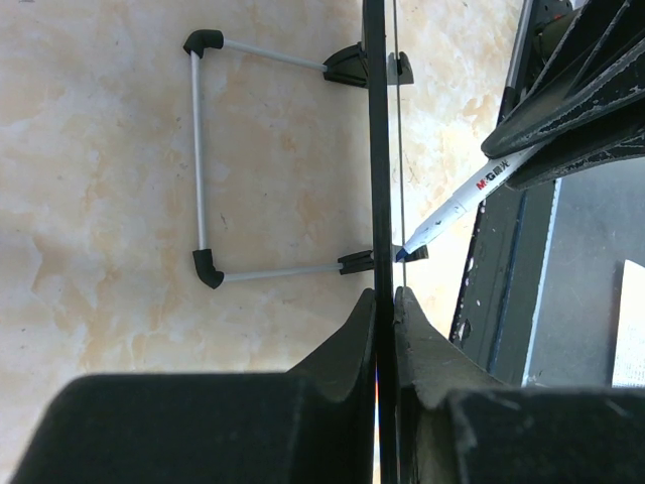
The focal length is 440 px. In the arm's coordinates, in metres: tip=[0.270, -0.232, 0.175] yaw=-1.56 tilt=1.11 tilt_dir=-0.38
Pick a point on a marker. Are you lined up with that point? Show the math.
Marker: pixel (492, 175)
Where the gripper would land if it went straight down: (234, 292)
Gap right in the picture ≈ 0.043 m
Gap up in the picture ≈ 0.047 m
Picture right, in the arm's axes = (cos(yaw), sin(yaw)) = (cos(-1.56), sin(-1.56)) = (0.011, -1.000)
Picture up, in the arm's axes = (-sin(yaw), cos(yaw)) = (1.000, 0.011)
Move = gap right * picture right + gap up * picture up = 0.043 * (0.011, -1.000) + 0.047 * (1.000, 0.011) = (0.047, -0.042) m
Goal = tip + move = (0.270, -0.232) + (0.047, -0.042) = (0.317, -0.274) m
Distance to move = sqrt(0.047^2 + (-0.042)^2) = 0.063 m
Lined up (within 0.02 m)? 0.063 >= 0.02, so no
